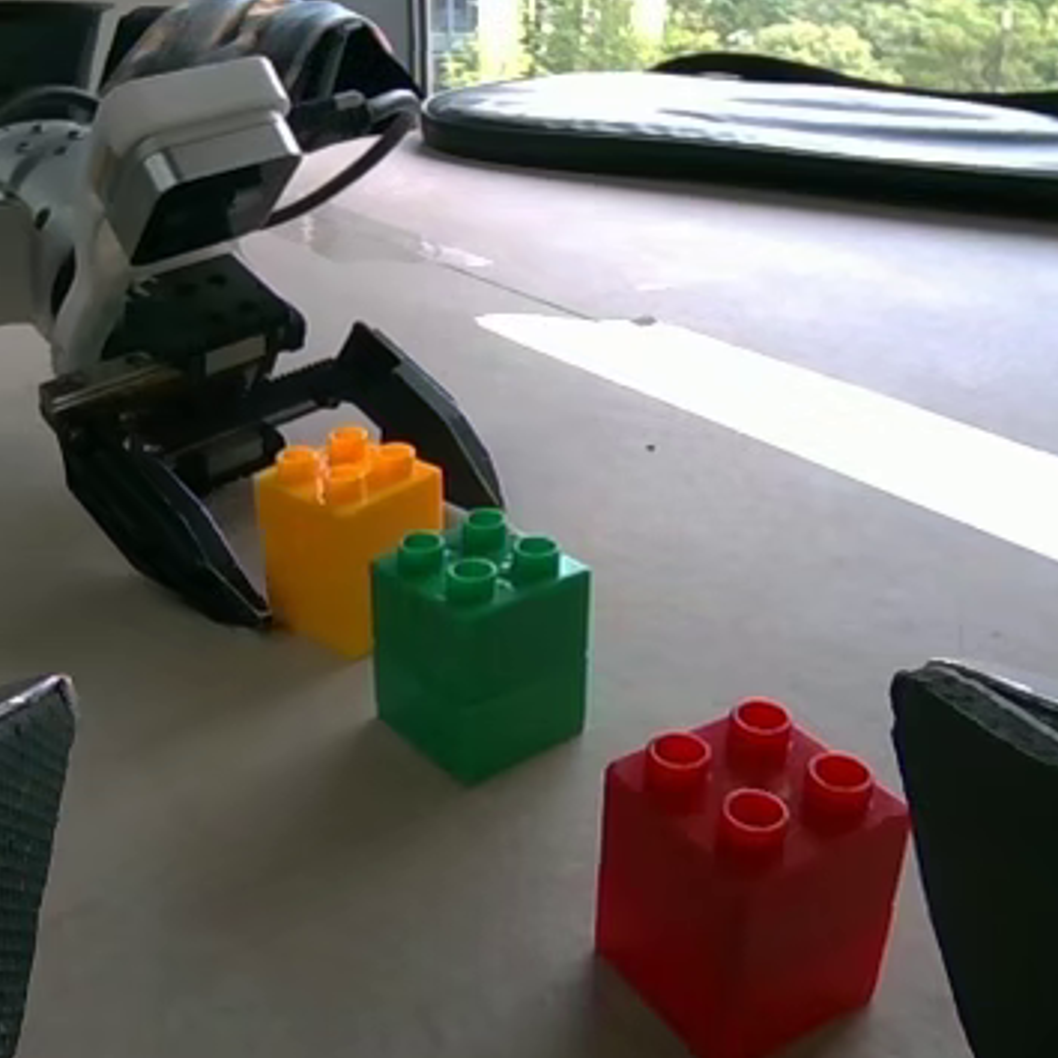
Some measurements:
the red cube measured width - 5.1 cm
